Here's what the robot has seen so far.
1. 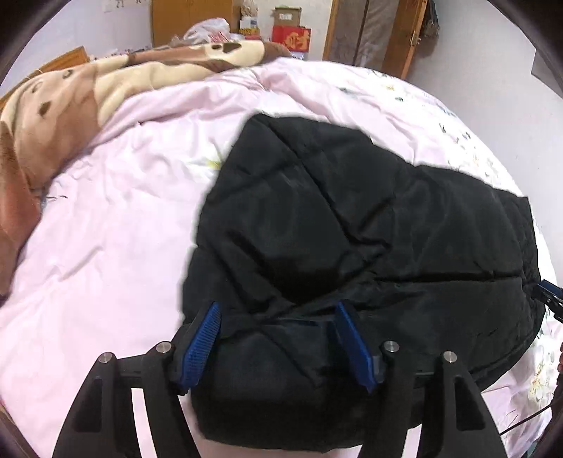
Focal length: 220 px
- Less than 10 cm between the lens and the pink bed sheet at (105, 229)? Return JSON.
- {"answer": false}
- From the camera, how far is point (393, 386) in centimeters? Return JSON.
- {"answer_cm": 5.2}
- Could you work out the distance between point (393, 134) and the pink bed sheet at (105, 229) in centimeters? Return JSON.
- {"answer_cm": 55.5}
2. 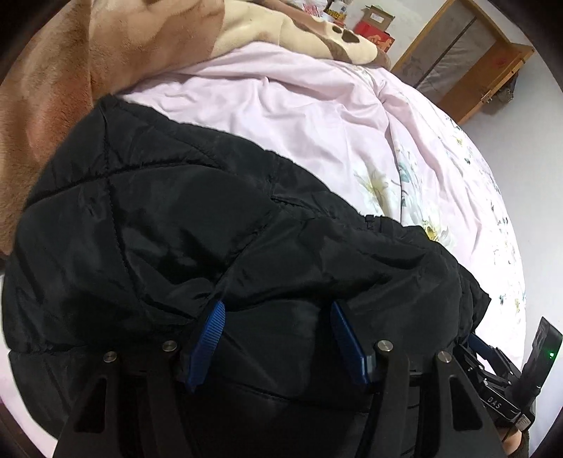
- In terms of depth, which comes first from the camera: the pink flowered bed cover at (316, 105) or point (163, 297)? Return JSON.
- {"answer": "point (163, 297)"}
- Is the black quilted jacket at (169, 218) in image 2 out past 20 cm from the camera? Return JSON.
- {"answer": false}
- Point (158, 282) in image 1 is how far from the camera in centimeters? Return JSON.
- {"answer_cm": 19.8}
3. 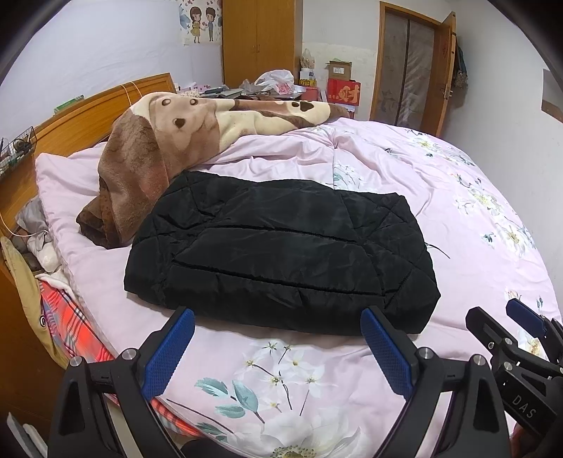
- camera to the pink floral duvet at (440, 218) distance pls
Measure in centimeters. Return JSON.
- {"answer_cm": 49.1}
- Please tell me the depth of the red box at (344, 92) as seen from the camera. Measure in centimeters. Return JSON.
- {"answer_cm": 207.5}
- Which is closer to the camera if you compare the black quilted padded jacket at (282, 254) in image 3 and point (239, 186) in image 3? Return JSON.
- {"answer": "black quilted padded jacket at (282, 254) in image 3"}
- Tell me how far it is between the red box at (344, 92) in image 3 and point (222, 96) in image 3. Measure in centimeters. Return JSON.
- {"answer_cm": 170.0}
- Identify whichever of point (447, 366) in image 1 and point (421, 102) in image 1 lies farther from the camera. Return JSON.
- {"answer": "point (421, 102) in image 1"}
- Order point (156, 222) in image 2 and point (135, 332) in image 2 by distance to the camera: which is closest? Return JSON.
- {"answer": "point (135, 332) in image 2"}
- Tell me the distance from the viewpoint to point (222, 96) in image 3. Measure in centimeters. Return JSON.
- {"answer_cm": 118.0}
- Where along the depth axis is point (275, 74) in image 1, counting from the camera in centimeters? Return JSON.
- {"answer_cm": 47.0}
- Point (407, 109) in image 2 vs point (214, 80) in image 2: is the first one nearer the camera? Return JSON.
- {"answer": false}
